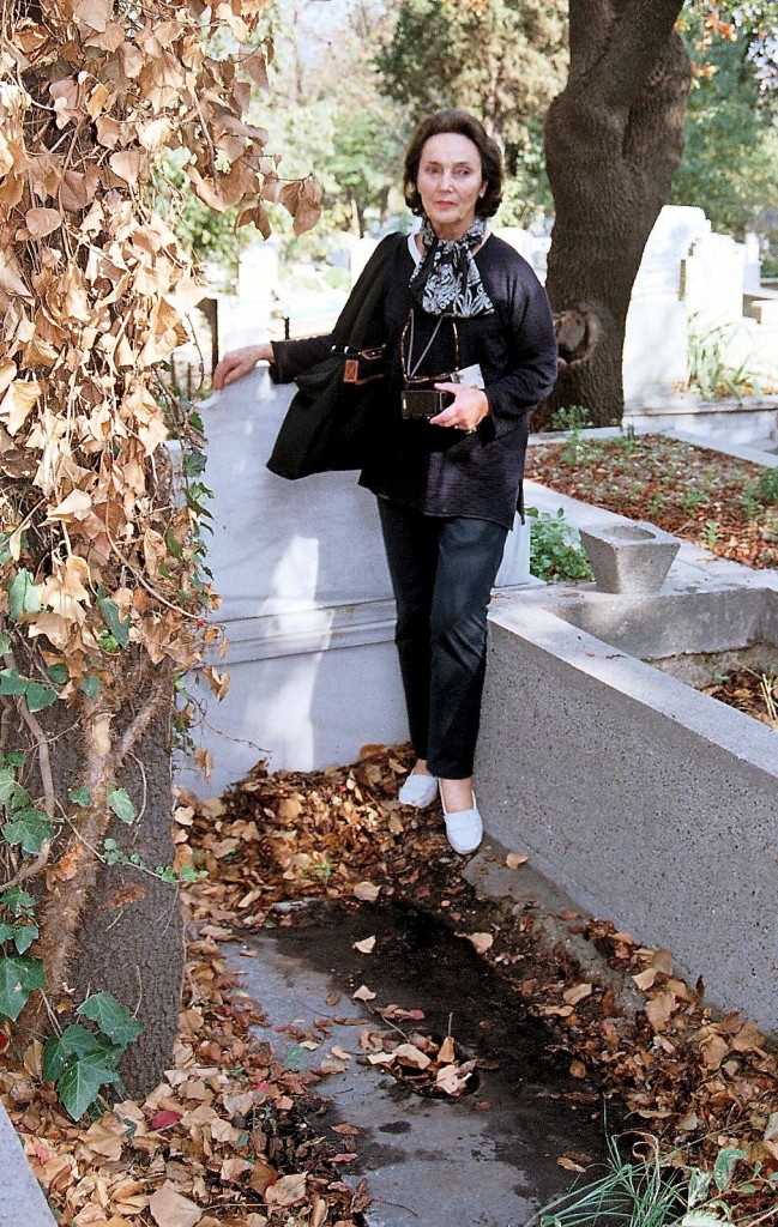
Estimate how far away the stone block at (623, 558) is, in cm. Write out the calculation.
Edges: (582, 546), (680, 546)
True span ≈ 29.5 cm
Span in the image = 680 − 582 = 98 px
Focal length ≈ 1390 px
Distance = focal length × true span / span in the image = 1390 × 29.5 / 98 = 418.4 cm
